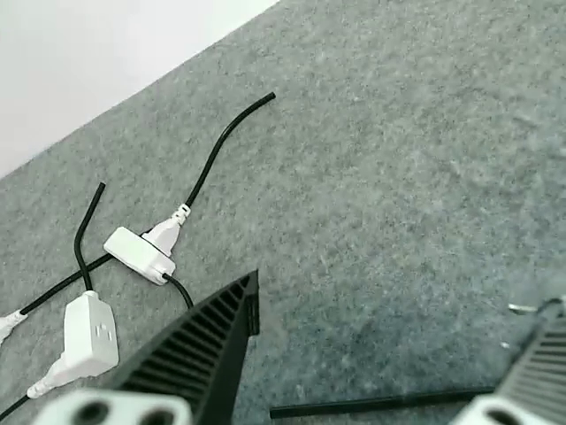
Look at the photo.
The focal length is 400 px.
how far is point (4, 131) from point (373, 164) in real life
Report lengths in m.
0.427 m

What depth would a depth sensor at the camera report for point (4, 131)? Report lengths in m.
0.456 m

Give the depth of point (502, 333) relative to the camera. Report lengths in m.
0.193 m

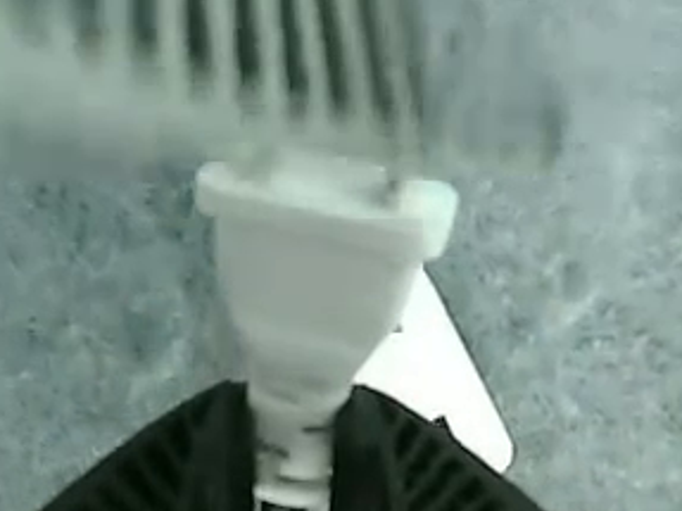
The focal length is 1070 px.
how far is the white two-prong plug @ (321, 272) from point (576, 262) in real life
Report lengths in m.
0.088 m

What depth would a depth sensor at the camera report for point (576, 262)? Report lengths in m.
0.188 m

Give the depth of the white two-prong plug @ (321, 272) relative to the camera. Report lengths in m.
0.112 m

